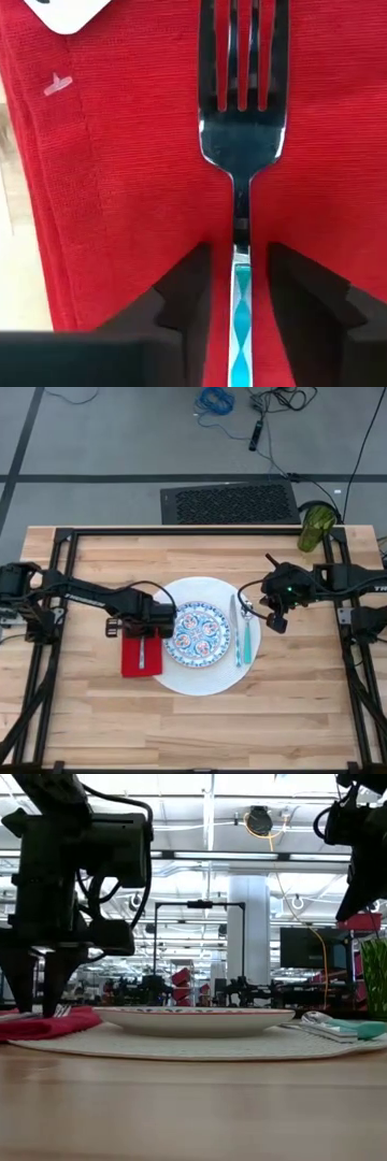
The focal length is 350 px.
What distance is the fork @ column 240, row 140 from the camera at? Reply in plain English.
Answer: The distance from the camera to the fork @ column 240, row 140 is 9.2 cm.
For this image, is the spot at pixel column 58, row 185 less than 20 cm away from the camera?
Answer: yes
Between the spot at pixel column 24, row 77 and the fork @ column 240, row 140, how far is it? Reply in plain English.
Answer: The distance from the fork @ column 240, row 140 to the spot at pixel column 24, row 77 is 5.9 cm.
the spot at pixel column 48, row 206 further than 6 cm from cam
Answer: yes
Let me know the depth of the spot at pixel column 247, row 122. Reply in plain English.
Answer: In this image, the depth of the spot at pixel column 247, row 122 is roughly 9.1 cm.
Estimate how far the spot at pixel column 154, row 175 lies from the spot at pixel column 58, row 185 in the physical scene. Reply in plain English.
Answer: A straight line from the spot at pixel column 58, row 185 to the spot at pixel column 154, row 175 would be 2.8 cm long.
